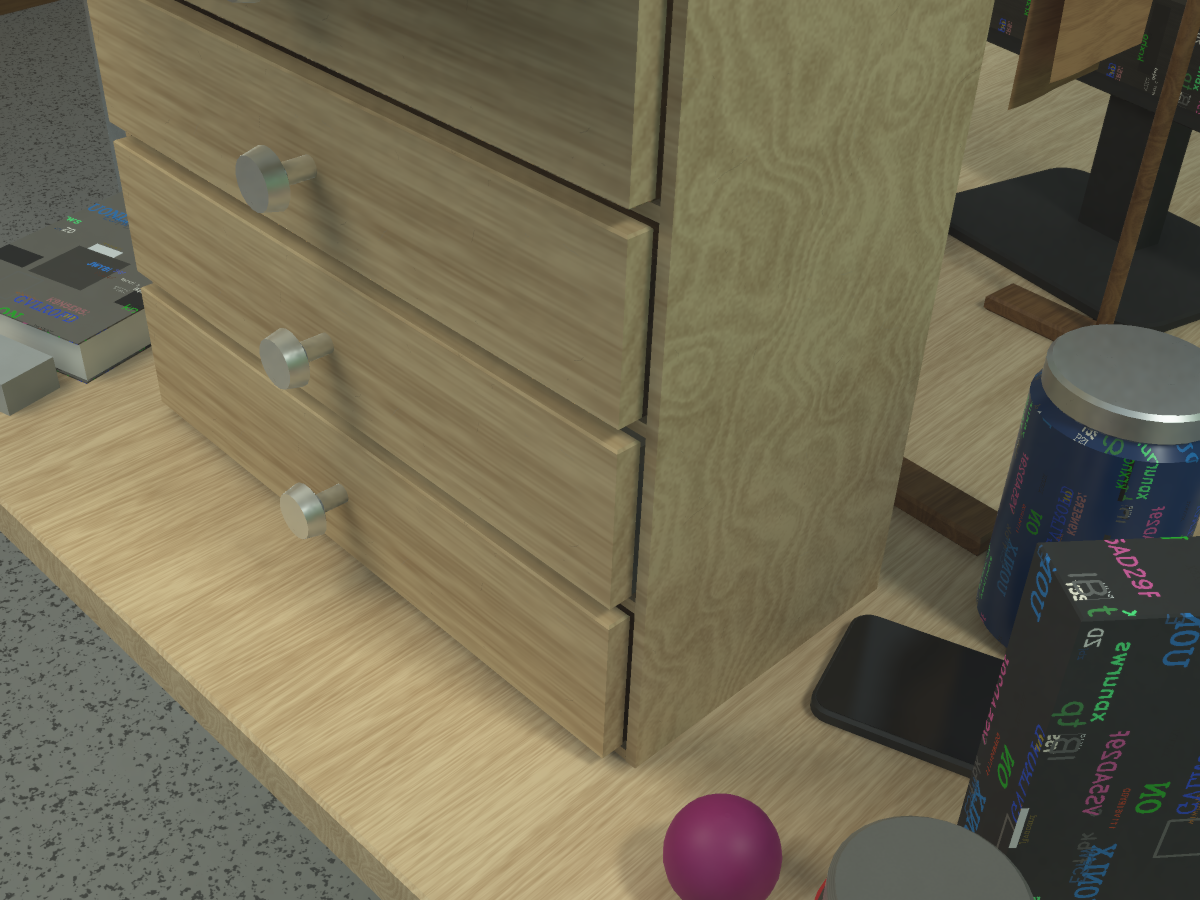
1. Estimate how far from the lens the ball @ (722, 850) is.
50.2 cm
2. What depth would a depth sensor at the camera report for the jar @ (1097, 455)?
56.8 cm
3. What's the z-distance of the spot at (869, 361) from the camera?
57.3 cm
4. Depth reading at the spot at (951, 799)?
57.8 cm
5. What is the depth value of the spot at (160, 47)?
62.0 cm
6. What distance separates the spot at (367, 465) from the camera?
63.3 cm
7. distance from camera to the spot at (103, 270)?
87.5 cm
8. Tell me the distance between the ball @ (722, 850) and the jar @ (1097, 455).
22.9 cm
